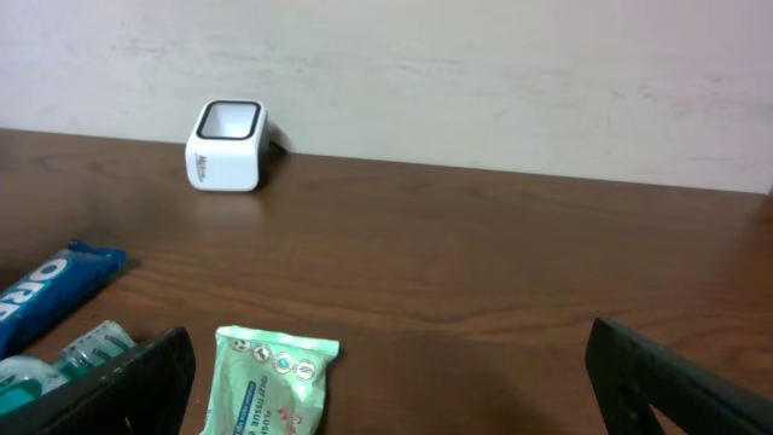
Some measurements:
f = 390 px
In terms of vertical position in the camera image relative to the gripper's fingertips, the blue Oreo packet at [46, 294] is further up.
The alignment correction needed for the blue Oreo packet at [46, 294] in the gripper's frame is 25.3 centimeters left and 10.3 centimeters down.
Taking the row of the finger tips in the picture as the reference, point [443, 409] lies below it.
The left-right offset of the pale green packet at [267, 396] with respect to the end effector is 6.6 centimeters left.
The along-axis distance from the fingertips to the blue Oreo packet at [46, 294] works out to 16.6 centimeters.
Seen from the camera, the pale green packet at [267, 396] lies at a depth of 22.2 centimeters.
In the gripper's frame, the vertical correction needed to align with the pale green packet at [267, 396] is 11.5 centimeters down.
